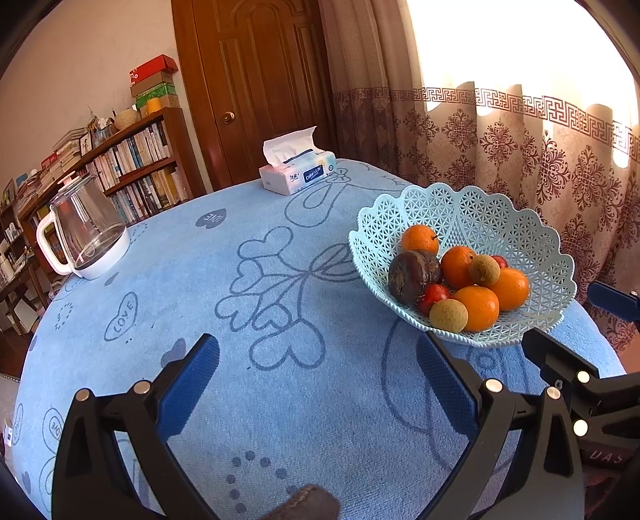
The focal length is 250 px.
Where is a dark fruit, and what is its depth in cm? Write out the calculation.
Pixel: (407, 269)
Endpoints: (408, 251), (408, 305)
Span in the image = 305 - 251 = 54 px
True span: about 4.1 cm
Depth = focal length * true span / span in the image = 250 * 4.1 / 54 = 19.0 cm
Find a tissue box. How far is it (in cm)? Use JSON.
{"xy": [310, 167], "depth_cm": 42.9}
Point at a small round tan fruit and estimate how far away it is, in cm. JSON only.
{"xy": [447, 315], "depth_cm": 14.7}
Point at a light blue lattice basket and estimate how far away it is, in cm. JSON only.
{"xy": [470, 217], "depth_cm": 25.0}
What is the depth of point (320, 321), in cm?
20.6
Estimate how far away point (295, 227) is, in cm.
33.1
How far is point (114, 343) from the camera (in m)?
0.207
